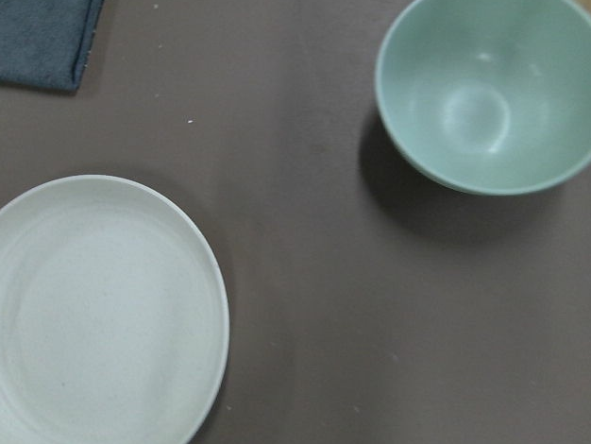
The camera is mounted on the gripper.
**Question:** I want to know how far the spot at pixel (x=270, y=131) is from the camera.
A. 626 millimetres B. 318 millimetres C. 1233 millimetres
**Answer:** B.

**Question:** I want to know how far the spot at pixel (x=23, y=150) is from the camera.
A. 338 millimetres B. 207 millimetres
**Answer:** A.

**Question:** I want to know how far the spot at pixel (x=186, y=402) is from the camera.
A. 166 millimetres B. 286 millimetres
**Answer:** B.

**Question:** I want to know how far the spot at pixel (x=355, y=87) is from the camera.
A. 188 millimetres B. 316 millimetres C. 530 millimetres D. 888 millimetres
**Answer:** B.

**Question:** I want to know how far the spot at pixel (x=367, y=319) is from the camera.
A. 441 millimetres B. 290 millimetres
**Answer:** B.

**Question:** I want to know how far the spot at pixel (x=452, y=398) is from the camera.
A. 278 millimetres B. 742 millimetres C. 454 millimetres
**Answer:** A.

